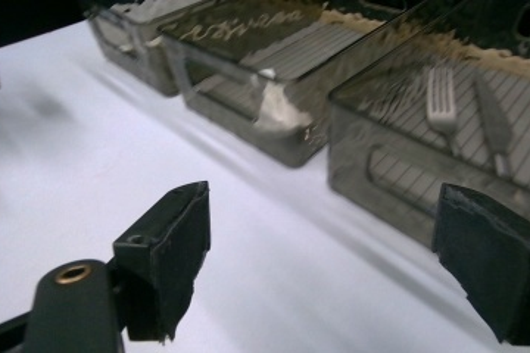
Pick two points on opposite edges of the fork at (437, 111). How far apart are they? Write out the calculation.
True size ≈ 2.6 cm
Opposite edges: (426, 113), (456, 110)
Size in the image = √((456 - 426)² + (113 - 110)²) = 30 px
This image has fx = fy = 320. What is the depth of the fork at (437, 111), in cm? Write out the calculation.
Depth = focal length × true size / size in the image = 320 × 2.6 / 30 = 27.7 cm
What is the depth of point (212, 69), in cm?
24.0
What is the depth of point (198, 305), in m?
0.183
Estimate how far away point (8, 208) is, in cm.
24.4
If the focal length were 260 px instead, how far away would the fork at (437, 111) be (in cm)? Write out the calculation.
Depth = focal length × true size / size in the image = 260 × 2.6 / 30 = 22.5 cm
